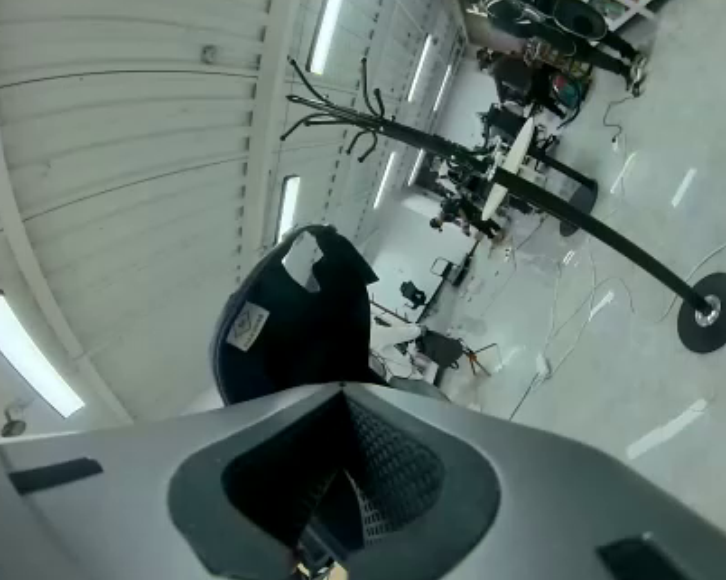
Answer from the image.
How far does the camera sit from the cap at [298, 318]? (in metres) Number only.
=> 0.215
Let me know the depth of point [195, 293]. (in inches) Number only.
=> 101.0
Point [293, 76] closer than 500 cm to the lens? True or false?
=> True
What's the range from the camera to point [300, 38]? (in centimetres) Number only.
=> 181.9
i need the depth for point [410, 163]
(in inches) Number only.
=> 216.4
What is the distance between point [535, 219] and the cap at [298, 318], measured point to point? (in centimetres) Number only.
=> 385.9
